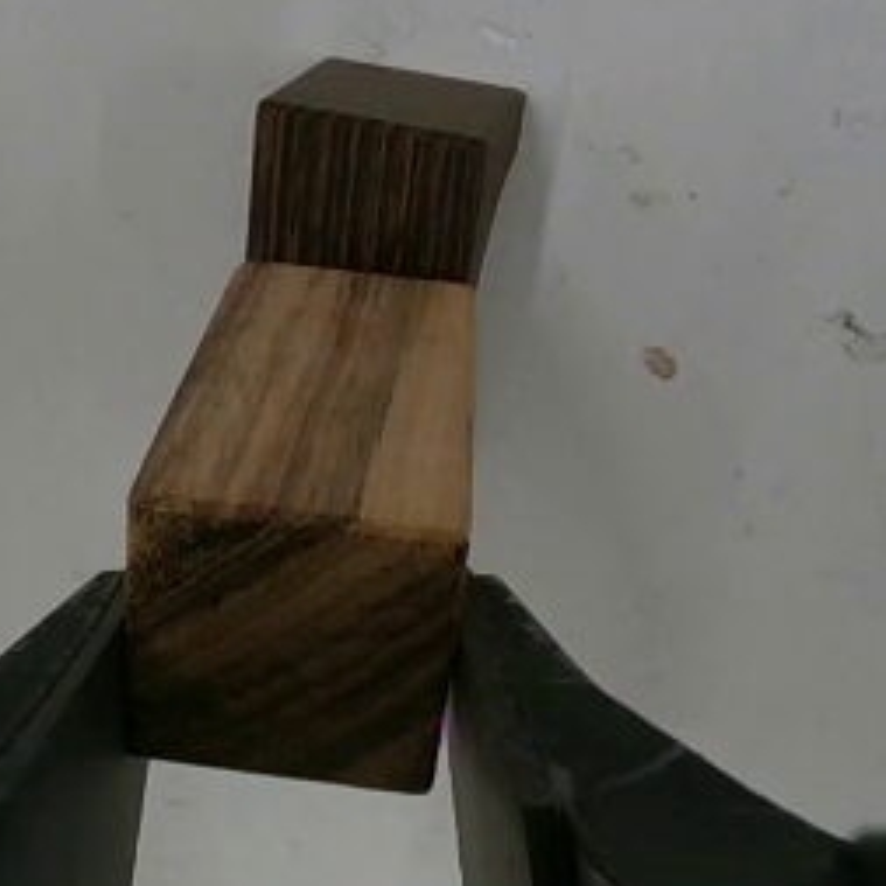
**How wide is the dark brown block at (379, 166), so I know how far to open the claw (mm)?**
About 30 millimeters

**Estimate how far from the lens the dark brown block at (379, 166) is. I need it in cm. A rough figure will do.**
About 17 centimeters

